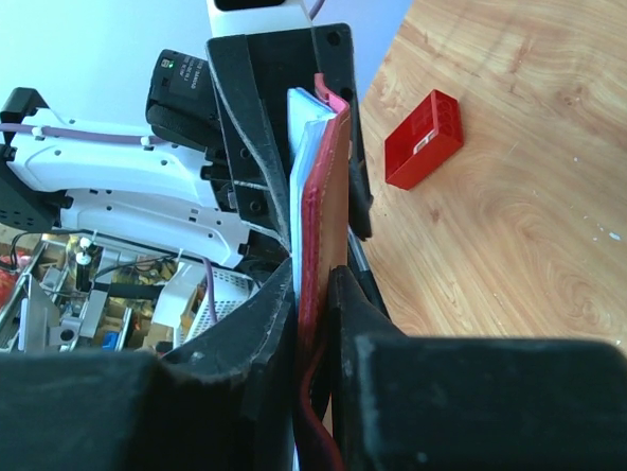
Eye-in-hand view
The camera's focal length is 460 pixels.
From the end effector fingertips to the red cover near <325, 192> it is 41 mm.
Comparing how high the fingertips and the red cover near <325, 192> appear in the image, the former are lower.
